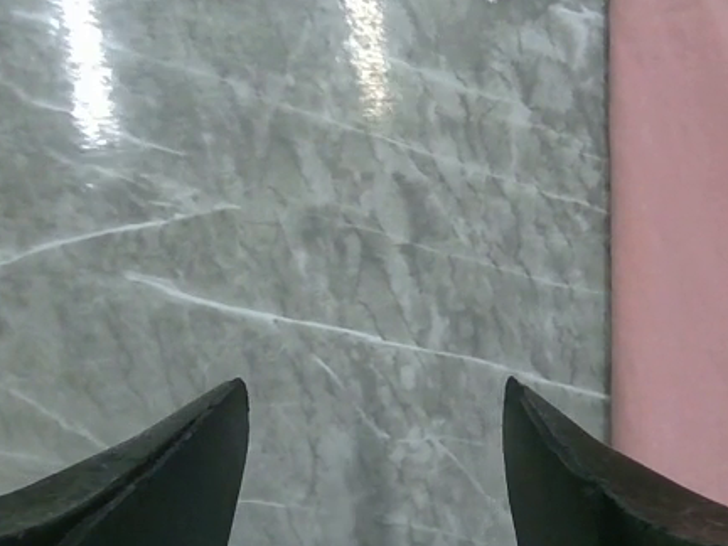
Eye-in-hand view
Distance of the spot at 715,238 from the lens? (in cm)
27.2
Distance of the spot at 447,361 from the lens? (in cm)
26.8
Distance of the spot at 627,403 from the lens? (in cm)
27.6
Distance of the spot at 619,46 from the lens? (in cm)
26.1
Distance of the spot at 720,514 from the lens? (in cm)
7.3
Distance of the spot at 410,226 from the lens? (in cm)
26.2
